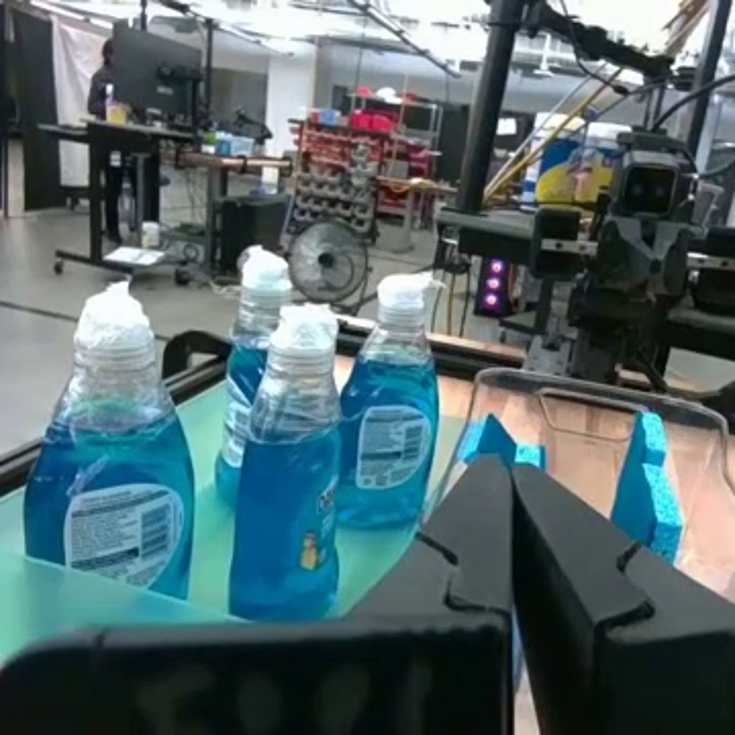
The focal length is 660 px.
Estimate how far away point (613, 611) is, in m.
0.061
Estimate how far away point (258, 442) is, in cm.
30.7
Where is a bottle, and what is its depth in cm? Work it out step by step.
Position in the image: (288, 470)
Opposite edges: (243, 461), (339, 463)
Size in pixels = sqrt((339 - 243)**2 + (463 - 461)**2) = 96 px
True size ~ 4.6 cm
Depth = focal length * true size / size in pixels = 660 * 4.6 / 96 = 31.6 cm
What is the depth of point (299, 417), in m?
0.306
